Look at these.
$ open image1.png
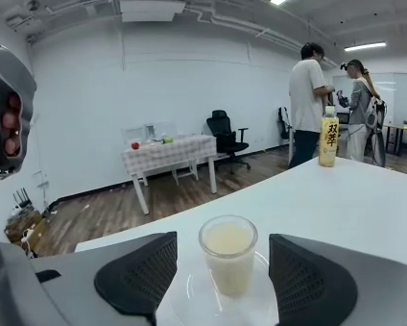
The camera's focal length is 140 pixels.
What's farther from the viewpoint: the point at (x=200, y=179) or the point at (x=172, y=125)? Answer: the point at (x=200, y=179)
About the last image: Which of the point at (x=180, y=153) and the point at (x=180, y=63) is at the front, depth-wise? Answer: the point at (x=180, y=153)
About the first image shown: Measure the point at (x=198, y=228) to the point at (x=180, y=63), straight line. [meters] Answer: 2.74m
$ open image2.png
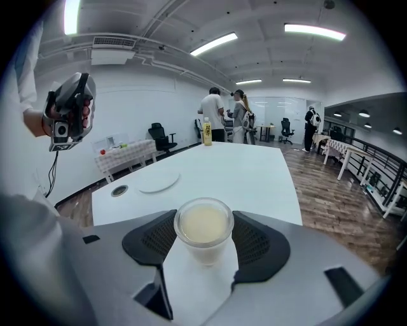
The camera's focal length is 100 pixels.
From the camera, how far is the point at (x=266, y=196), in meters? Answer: 0.20m
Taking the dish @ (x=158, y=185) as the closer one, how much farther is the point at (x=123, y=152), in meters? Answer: 0.93m
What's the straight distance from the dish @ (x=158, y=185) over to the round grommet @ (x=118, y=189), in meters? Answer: 0.16m
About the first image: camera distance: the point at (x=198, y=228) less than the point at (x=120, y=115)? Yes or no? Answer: yes
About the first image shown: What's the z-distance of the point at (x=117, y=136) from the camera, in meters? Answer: 2.20m
